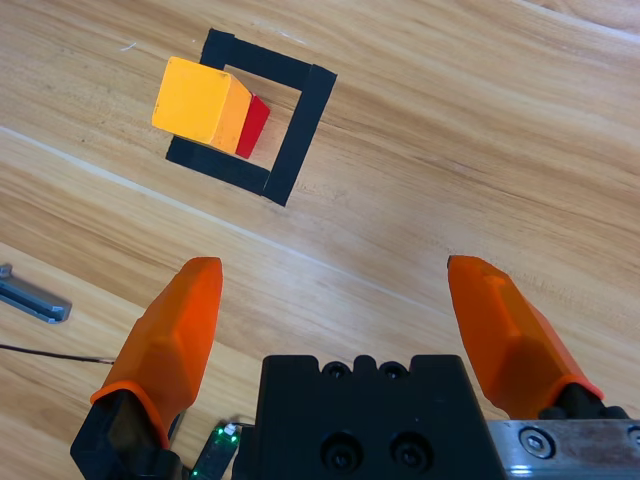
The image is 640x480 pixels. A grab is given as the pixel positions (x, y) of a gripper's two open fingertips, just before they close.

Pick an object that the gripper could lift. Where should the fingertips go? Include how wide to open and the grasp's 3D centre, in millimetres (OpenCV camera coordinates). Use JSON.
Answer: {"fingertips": [[155, 93], [271, 133]], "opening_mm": 81, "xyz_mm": [-67, -85, 245]}

